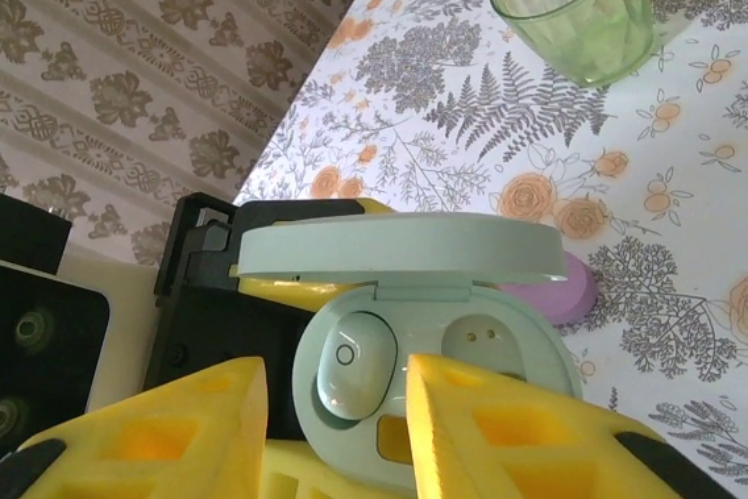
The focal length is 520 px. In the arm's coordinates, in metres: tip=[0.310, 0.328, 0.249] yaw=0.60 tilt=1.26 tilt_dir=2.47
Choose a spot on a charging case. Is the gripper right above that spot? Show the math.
Charging case: at (424, 324)
Going straight down, the gripper lands at: (383, 398)
Gap right in the image ≈ 0.011 m
Gap up in the image ≈ 0.012 m
Image right, in the arm's axes = (cos(yaw), sin(yaw)) = (cos(0.60), sin(0.60)) = (0.825, 0.565)
Image up, in the arm's axes = (-sin(yaw), cos(yaw)) = (-0.565, 0.825)
Move = gap right · image right + gap up · image up = 0.011 · (0.825, 0.565) + 0.012 · (-0.565, 0.825) = (0.002, 0.016) m
Target = tip + move = (0.310, 0.328) + (0.002, 0.016) = (0.312, 0.344) m
Distance to move = √(0.002² + 0.016²) = 0.016 m
Lined up (within 0.02 m)? 0.016 < 0.02, so yes
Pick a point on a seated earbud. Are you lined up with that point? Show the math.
Seated earbud: at (352, 360)
Going straight down, the gripper lands at: (383, 398)
Gap right in the image ≈ -0.004 m
Gap up in the image ≈ 0.008 m
Image right, in the arm's axes = (cos(yaw), sin(yaw)) = (cos(0.60), sin(0.60)) = (0.825, 0.565)
Image up, in the arm's axes = (-sin(yaw), cos(yaw)) = (-0.565, 0.825)
Move = gap right · image right + gap up · image up = -0.004 · (0.825, 0.565) + 0.008 · (-0.565, 0.825) = (-0.008, 0.004) m
Target = tip + move = (0.310, 0.328) + (-0.008, 0.004) = (0.302, 0.332) m
Distance to move = √((-0.008)² + 0.004²) = 0.009 m
Lined up (within 0.02 m)? 0.009 < 0.02, so yes
